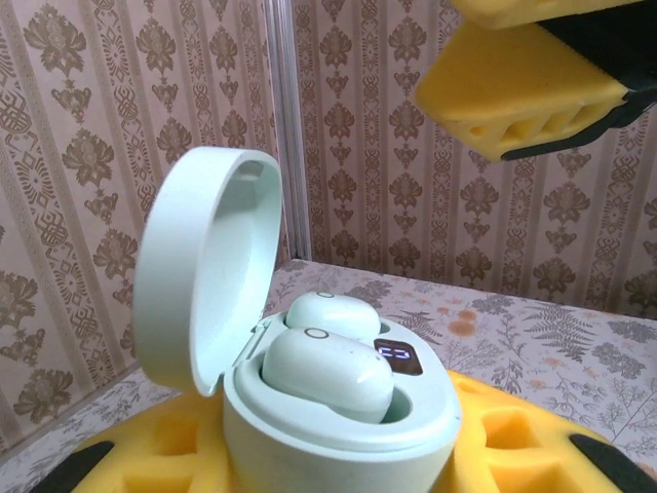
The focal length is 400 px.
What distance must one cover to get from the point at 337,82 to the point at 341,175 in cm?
18.3

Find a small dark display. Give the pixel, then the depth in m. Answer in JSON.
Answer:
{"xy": [398, 356], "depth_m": 0.075}

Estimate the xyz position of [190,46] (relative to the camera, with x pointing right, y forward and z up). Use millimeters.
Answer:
(-224, 627, 317)

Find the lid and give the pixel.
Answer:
[205,267]

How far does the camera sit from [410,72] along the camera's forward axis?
71.0 centimetres

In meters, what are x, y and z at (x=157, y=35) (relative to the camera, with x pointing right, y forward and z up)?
(-0.253, 0.575, 0.307)

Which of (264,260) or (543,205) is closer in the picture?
(264,260)

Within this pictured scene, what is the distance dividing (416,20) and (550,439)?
750 millimetres

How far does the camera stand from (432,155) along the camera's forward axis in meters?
0.743

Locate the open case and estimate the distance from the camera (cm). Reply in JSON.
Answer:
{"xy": [339, 411], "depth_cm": 5.7}

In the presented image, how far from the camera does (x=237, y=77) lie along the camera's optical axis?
0.726 m

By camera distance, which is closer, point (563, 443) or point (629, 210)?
point (563, 443)

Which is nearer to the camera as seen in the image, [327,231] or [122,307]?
[122,307]

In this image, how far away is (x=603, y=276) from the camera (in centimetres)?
67.7

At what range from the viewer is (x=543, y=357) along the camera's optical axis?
54.4cm

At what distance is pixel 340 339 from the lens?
0.066 meters

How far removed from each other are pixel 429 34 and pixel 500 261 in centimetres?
42.4

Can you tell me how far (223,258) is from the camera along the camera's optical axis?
79 mm

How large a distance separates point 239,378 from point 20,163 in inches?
20.81

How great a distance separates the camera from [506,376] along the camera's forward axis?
0.517m
